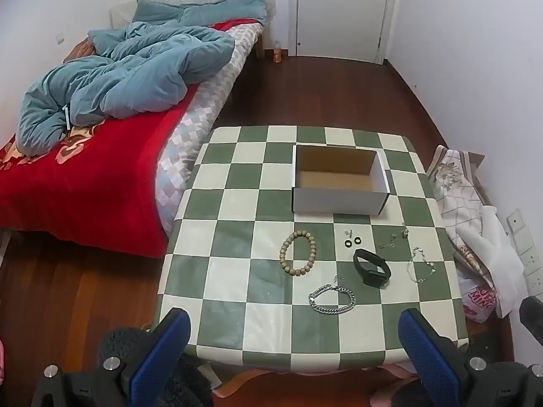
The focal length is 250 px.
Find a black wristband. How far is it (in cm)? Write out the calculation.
Location: (372, 278)
Edges: (360, 248), (383, 285)
Size in the image = √((383 - 360)² + (285 - 248)²) = 44 px
Actual size ≈ 7.7 cm
Depth = focal length × actual size / size in the image = 250 × 7.7 / 44 = 43.8 cm
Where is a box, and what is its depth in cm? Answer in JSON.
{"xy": [333, 179], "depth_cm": 54.0}
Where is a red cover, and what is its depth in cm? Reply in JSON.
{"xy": [88, 192], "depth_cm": 51.7}
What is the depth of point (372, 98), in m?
1.593
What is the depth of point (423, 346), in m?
0.084
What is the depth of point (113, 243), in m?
0.661
